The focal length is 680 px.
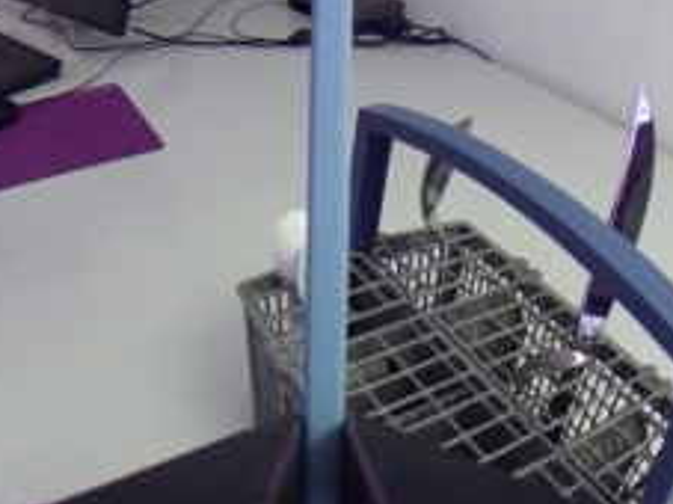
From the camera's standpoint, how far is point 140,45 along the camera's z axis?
1.07 metres

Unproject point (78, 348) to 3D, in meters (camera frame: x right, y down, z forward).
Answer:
(-0.191, 0.072, 0.472)

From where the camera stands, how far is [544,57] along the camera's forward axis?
3.110ft

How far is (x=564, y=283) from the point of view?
21.86 inches

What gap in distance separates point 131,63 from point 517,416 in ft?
2.99

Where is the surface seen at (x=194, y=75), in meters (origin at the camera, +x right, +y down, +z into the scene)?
(-0.208, -0.259, 0.951)

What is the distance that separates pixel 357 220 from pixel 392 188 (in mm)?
332

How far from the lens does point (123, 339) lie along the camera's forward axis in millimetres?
480

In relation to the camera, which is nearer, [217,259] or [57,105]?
[217,259]

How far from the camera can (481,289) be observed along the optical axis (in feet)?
1.17

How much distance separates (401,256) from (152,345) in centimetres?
21.3

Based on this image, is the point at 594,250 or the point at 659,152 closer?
the point at 594,250

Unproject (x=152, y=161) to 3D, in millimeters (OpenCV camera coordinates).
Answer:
(-203, -100, 721)

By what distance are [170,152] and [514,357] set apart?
54.2 cm

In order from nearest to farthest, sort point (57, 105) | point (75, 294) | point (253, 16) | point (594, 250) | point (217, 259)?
1. point (594, 250)
2. point (75, 294)
3. point (217, 259)
4. point (57, 105)
5. point (253, 16)

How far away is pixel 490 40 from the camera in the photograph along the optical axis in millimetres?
1037

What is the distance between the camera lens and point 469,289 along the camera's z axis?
1.173 feet

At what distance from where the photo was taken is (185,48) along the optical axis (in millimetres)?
1056

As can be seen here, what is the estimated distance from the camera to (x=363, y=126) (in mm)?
318

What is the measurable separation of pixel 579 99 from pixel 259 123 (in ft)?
1.50

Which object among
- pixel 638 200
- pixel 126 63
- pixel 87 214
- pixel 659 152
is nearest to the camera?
pixel 638 200

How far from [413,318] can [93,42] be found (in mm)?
993

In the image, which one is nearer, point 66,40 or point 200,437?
point 200,437
